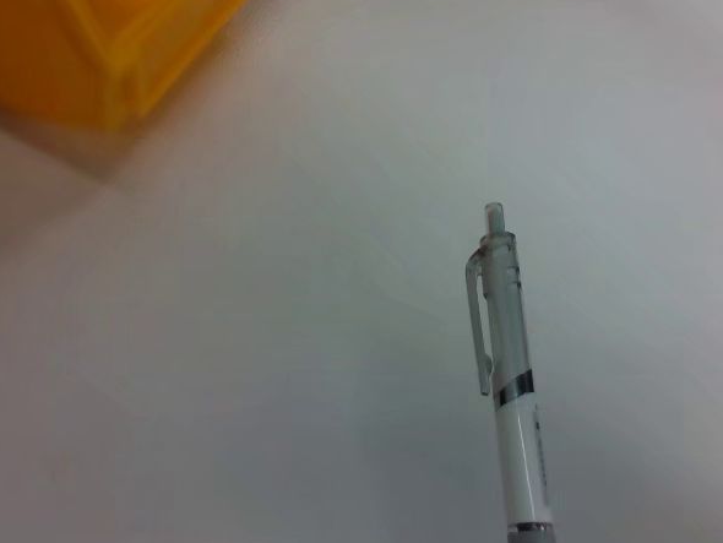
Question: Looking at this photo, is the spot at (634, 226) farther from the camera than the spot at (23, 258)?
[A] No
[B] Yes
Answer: B

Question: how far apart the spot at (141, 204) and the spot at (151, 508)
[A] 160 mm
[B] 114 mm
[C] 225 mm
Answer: B

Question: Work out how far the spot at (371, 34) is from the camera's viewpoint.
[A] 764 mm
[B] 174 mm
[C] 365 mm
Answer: C

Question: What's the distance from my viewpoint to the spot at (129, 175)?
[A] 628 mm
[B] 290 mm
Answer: B

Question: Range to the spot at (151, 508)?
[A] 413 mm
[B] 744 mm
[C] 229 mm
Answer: C

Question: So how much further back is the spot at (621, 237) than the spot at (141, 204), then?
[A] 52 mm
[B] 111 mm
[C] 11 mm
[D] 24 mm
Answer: A

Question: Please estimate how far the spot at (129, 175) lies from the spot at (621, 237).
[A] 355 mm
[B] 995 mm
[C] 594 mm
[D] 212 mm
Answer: D

